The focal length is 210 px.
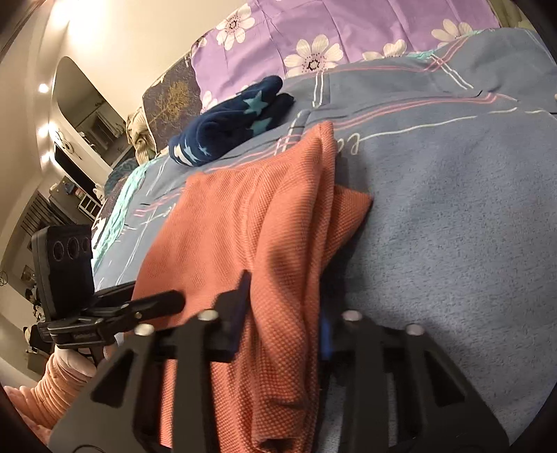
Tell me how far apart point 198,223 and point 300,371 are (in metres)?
0.142

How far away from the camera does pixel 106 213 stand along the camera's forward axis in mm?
775

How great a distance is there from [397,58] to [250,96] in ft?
1.342

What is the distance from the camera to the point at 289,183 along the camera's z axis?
0.115m

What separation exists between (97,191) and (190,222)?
3534 millimetres

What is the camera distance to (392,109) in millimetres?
166

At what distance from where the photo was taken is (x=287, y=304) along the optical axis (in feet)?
0.264

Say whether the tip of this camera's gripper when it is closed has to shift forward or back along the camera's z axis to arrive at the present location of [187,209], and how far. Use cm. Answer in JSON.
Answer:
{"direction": "forward", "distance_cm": 6.2}

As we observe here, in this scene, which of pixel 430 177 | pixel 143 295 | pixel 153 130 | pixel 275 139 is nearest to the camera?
pixel 430 177

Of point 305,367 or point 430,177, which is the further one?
point 430,177

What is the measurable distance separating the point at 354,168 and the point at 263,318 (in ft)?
0.387

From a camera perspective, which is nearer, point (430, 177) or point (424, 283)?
point (424, 283)

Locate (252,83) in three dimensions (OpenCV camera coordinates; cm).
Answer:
(-11.3, -58.1, 76.3)

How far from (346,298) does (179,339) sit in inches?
3.03

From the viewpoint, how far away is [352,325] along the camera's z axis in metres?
0.070

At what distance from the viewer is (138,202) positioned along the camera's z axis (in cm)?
64.4

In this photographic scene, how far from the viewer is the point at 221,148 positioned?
32.6 cm

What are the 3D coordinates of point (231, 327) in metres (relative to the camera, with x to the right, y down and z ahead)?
(-0.018, 0.040, 0.073)

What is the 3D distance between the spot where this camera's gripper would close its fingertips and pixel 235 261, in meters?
0.031

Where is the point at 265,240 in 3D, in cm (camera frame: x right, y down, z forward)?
(-0.6, 0.9, 9.9)

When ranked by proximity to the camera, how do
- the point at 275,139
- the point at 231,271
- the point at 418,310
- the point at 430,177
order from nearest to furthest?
the point at 418,310, the point at 430,177, the point at 231,271, the point at 275,139

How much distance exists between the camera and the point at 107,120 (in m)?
2.797

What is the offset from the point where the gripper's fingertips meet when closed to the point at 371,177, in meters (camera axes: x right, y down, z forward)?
(0.060, -0.066, 0.001)

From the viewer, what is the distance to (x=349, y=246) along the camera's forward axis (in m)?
0.113

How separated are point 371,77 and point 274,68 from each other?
0.512m

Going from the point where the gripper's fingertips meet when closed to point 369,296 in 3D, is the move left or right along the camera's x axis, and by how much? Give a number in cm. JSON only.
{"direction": "right", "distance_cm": 4.1}
